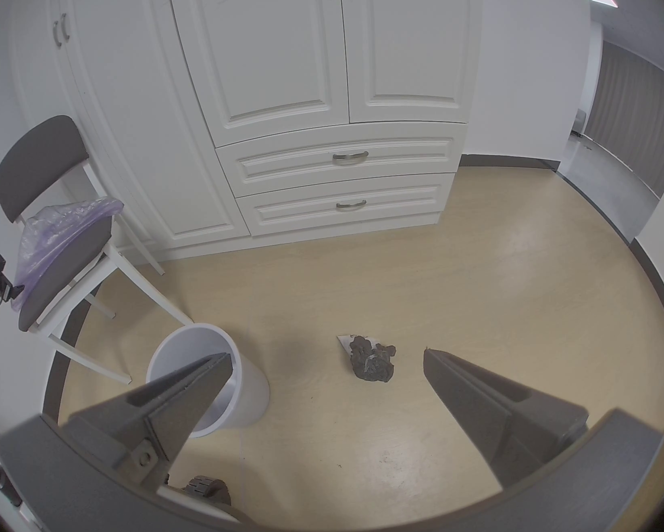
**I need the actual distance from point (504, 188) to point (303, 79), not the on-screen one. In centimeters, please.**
131.8 centimeters.

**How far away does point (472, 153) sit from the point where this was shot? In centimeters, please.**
113.8 centimeters.

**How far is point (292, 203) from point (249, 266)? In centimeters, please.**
31.0 centimeters.

